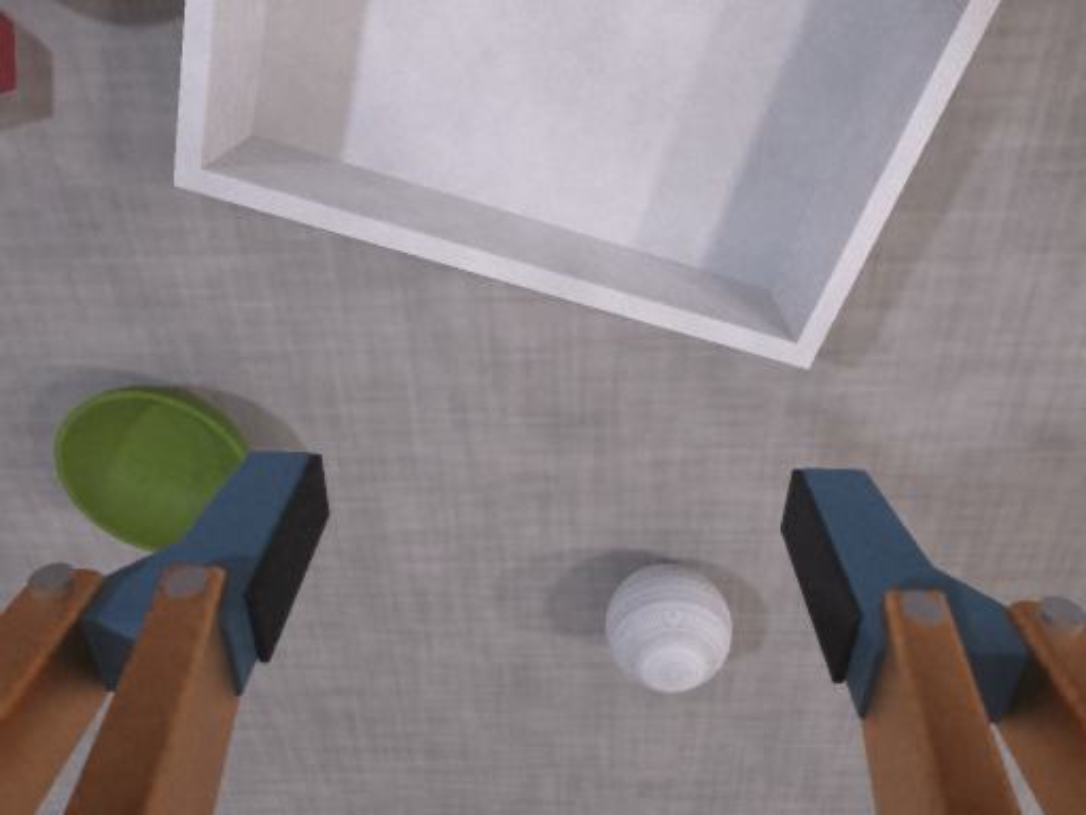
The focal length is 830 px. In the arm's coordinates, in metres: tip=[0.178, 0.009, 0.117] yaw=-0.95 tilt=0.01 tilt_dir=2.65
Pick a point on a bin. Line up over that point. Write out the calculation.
Bin: pixel (586, 141)
Going straight down, the gripper lands at: (570, 151)
Gap right in the picture ≈ 0.006 m
Gap up in the picture ≈ 0.003 m
Picture right, in the arm's axes = (cos(yaw), sin(yaw)) = (cos(-0.95), sin(-0.95)) = (0.582, -0.813)
Picture up, in the arm's axes = (-sin(yaw), cos(yaw)) = (0.813, 0.582)
Move = gap right × picture right + gap up × picture up = 0.006 × (0.582, -0.813) + 0.003 × (0.813, 0.582) = (0.006, -0.003) m
New position = tip + move = (0.178, 0.009) + (0.006, -0.003) = (0.184, 0.006) m
Distance to move = √(0.006² + (-0.003)²) = 0.007 m
Lined up already (within 0.02 m)? 0.007 < 0.02, so yes
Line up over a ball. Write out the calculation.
Ball: pixel (669, 627)
Going straight down, the gripper lands at: (570, 151)
Gap right in the picture ≈ 0.047 m
Gap up in the picture ≈ -0.186 m
Picture right, in the arm's axes = (cos(yaw), sin(yaw)) = (cos(-0.95), sin(-0.95)) = (0.582, -0.813)
Picture up, in the arm's axes = (-sin(yaw), cos(yaw)) = (0.813, 0.582)
Move = gap right × picture right + gap up × picture up = 0.047 × (0.582, -0.813) + (-0.186) × (0.813, 0.582) = (-0.124, -0.146) m
New position = tip + move = (0.178, 0.009) + (-0.124, -0.146) = (0.054, -0.137) m
Distance to move = √((-0.124)² + (-0.146)²) = 0.192 m
Lined up already (within 0.02 m)? 0.192 ≥ 0.02, so no
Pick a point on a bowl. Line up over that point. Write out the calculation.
Bowl: pixel (145, 461)
Going straight down, the gripper lands at: (570, 151)
Gap right in the picture ≈ -0.187 m
Gap up in the picture ≈ -0.141 m
Picture right, in the arm's axes = (cos(yaw), sin(yaw)) = (cos(-0.95), sin(-0.95)) = (0.582, -0.813)
Picture up, in the arm's axes = (-sin(yaw), cos(yaw)) = (0.813, 0.582)
Move = gap right × picture right + gap up × picture up = -0.187 × (0.582, -0.813) + (-0.141) × (0.813, 0.582) = (-0.223, 0.070) m
New position = tip + move = (0.178, 0.009) + (-0.223, 0.070) = (-0.045, 0.079) m
Distance to move = √((-0.223)² + 0.070²) = 0.234 m
Lined up already (within 0.02 m)? 0.234 ≥ 0.02, so no
